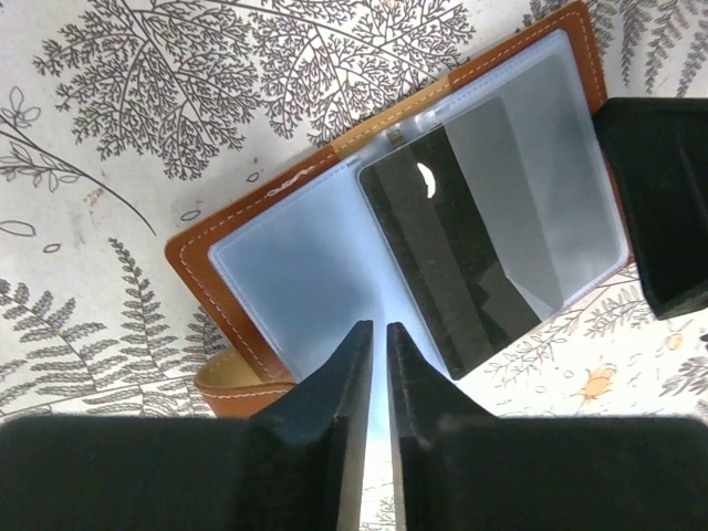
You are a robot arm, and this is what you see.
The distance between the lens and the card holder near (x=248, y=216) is one hundred forty-six millimetres.
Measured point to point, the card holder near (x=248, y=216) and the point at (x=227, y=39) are forty-nine millimetres apart.
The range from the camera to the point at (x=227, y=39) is one hundred thirty-three millimetres.
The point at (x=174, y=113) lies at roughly one hundred thirty-five millimetres from the camera.
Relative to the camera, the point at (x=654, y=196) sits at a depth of one hundred forty-two millimetres.
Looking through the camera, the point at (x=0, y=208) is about one hundred thirty millimetres away.
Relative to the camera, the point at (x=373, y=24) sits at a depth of one hundred forty-two millimetres.
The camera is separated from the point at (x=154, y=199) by one hundred forty millimetres.
